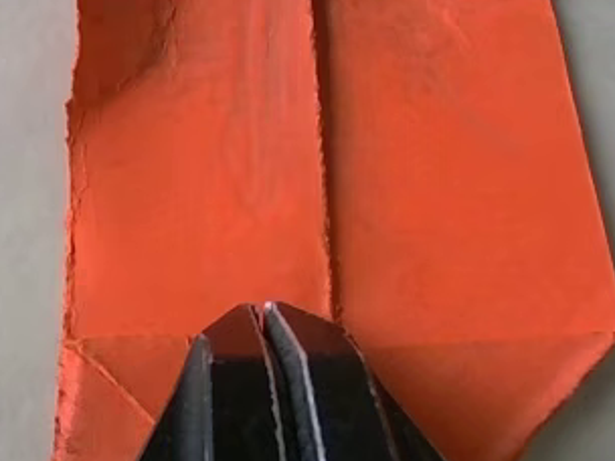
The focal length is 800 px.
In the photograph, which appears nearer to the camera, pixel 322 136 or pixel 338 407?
pixel 338 407

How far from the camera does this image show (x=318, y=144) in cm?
11.7

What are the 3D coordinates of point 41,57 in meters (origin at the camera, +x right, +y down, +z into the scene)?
(-0.043, -0.028, 0.127)

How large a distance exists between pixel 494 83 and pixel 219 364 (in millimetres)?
66

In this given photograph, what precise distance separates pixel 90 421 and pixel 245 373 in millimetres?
34

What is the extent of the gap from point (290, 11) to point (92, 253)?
49mm

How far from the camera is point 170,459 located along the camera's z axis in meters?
0.07

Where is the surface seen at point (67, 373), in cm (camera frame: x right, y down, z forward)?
(-3.2, 1.9, 10.4)

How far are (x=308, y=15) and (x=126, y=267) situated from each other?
0.05 meters

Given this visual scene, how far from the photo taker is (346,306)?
0.351 ft

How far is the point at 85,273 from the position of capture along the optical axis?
111mm

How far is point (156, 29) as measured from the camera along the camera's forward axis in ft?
0.42

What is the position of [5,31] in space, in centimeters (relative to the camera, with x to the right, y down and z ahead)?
(-5.1, -3.4, 13.0)

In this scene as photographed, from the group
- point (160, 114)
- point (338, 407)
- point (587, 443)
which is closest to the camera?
point (338, 407)

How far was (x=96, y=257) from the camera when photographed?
112mm

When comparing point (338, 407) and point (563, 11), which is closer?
point (338, 407)

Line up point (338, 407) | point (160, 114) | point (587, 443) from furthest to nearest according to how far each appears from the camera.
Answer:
point (160, 114) → point (587, 443) → point (338, 407)

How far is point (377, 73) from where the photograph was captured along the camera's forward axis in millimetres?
123

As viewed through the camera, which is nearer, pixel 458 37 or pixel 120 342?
pixel 120 342

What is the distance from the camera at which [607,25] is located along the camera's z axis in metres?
0.13

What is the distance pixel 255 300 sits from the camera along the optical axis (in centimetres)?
10.7

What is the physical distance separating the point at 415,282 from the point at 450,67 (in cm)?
3.5
